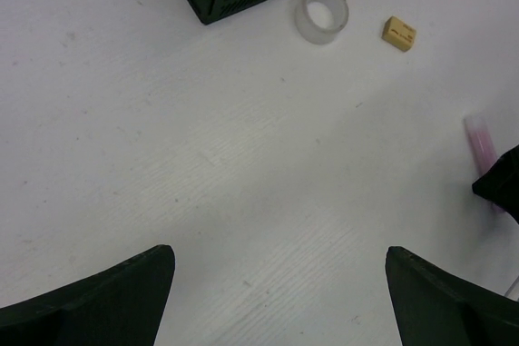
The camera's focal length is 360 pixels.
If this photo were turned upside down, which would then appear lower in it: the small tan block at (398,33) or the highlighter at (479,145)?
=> the small tan block
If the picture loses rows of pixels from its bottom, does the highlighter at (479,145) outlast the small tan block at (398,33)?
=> no
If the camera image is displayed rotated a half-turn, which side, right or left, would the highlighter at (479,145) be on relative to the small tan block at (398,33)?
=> left
